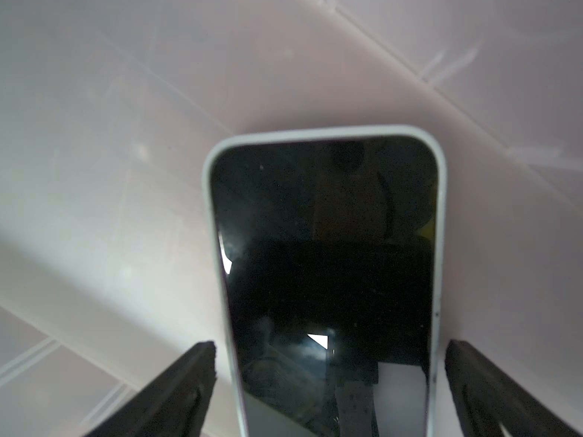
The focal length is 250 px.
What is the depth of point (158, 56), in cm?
8.7
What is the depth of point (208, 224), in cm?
9.0
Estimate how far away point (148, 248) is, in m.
0.104
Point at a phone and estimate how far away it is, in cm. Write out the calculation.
Pixel: (325, 203)
Edge pixels: (220, 281), (441, 281)
Span in the image = 441 - 220 = 221 px
Real span ≈ 7.9 cm
Depth = focal length * real span / span in the image = 250 * 7.9 / 221 = 8.9 cm
